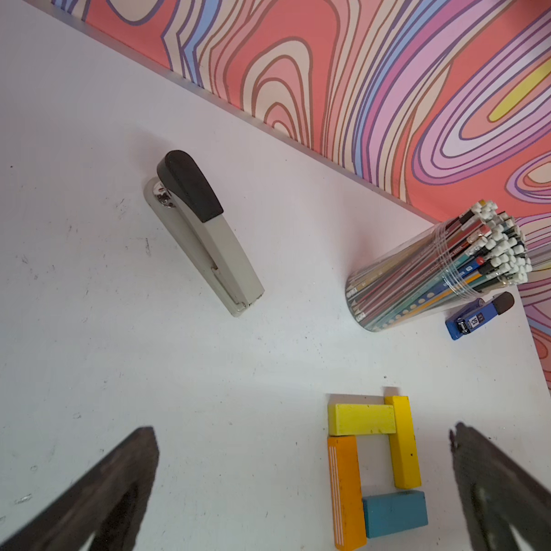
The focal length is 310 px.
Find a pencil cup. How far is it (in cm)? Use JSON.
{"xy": [412, 283], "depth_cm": 32.9}
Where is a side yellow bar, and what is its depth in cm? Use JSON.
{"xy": [402, 441], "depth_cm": 35.4}
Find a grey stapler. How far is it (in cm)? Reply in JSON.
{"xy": [182, 199], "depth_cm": 26.8}
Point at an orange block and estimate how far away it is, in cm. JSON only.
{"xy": [347, 463], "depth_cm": 30.6}
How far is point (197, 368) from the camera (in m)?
0.270
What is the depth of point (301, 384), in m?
0.322
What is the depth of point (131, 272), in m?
0.267
